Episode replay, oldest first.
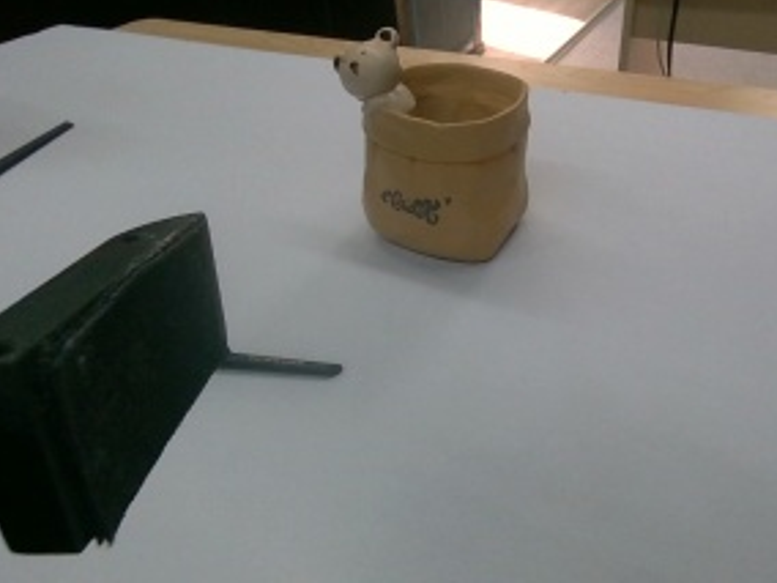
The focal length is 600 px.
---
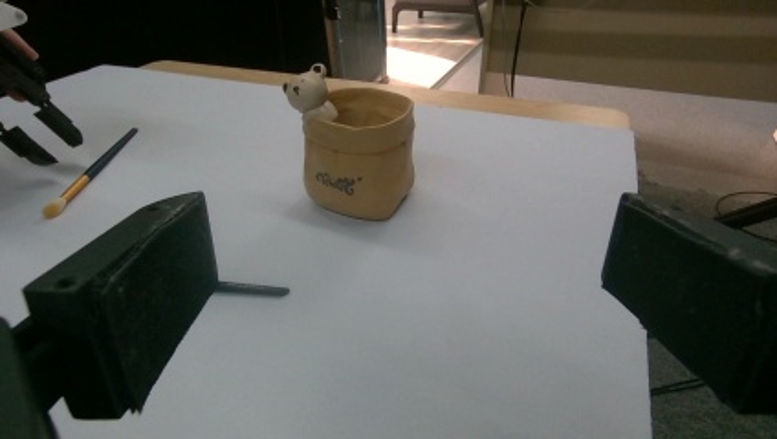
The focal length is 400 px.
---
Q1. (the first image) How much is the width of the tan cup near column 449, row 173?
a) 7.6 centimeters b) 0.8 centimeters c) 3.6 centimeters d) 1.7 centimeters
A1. a

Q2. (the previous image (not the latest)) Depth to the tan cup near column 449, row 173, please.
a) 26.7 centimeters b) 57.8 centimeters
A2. a

